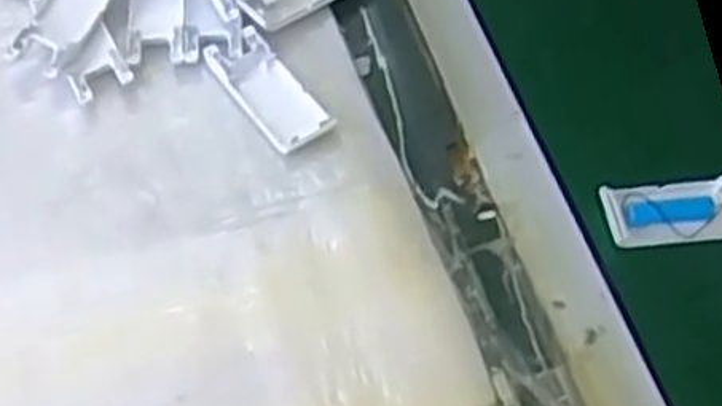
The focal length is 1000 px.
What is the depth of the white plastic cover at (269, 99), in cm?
65.9
